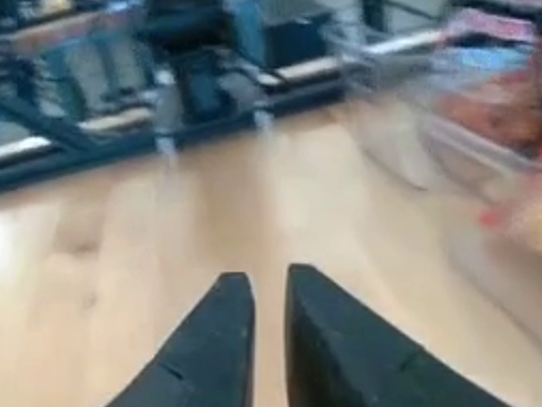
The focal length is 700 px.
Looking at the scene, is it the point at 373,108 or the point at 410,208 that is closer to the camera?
the point at 410,208

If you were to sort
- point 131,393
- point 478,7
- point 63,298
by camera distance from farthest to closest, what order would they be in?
point 478,7, point 63,298, point 131,393

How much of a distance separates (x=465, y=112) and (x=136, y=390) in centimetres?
52.0

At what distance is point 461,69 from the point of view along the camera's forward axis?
0.571m

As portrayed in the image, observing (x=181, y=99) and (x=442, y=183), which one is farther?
(x=181, y=99)

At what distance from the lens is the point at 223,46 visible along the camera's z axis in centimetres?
72.8

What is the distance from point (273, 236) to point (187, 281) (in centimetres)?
7.5

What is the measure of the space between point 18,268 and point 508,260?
0.369 m

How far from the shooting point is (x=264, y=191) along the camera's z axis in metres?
0.597

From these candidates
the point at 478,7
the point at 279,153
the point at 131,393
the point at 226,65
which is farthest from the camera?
the point at 226,65

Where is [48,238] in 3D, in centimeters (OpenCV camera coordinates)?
(-19.7, 3.1, 59.4)

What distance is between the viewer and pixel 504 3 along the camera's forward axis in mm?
556

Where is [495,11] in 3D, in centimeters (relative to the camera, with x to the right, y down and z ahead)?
(17.2, -14.9, 56.1)

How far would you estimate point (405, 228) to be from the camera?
0.494 metres

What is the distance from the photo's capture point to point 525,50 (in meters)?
0.518

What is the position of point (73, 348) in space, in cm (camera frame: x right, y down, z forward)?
(-12.7, 9.3, 43.6)

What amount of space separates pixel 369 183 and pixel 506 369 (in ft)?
0.786

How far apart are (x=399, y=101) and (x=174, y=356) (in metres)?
0.559

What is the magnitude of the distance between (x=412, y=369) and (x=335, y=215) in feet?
1.502

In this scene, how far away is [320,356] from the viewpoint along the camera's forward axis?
0.275 ft

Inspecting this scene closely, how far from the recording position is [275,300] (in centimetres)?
44.2

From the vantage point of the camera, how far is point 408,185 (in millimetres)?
550

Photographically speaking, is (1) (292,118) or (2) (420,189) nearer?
(2) (420,189)
